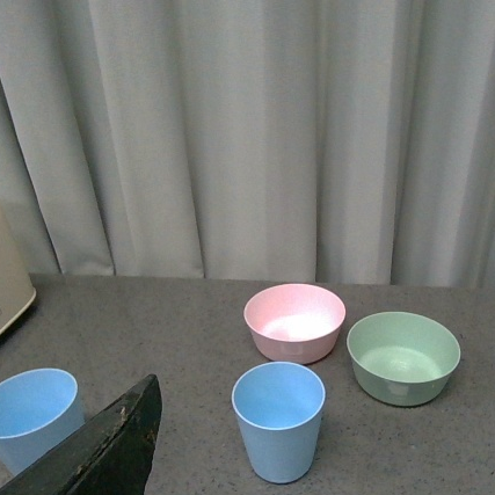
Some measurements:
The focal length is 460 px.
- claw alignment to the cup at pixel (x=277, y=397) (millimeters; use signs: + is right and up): (-32, -235)
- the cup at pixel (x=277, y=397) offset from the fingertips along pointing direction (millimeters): 241
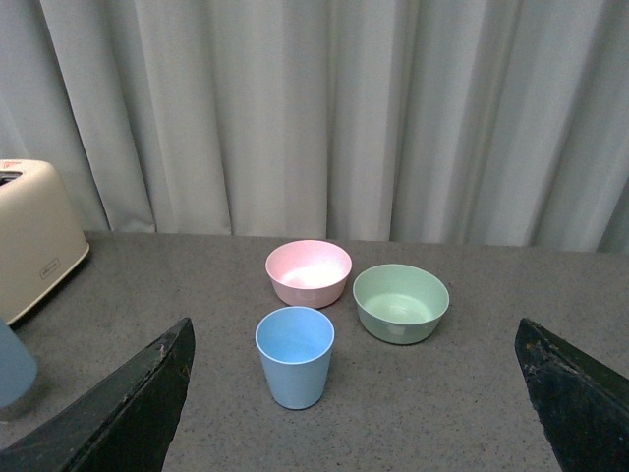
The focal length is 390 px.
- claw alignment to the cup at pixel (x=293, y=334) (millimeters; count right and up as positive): (-32, -232)
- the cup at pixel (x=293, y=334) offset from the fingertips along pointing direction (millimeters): 242
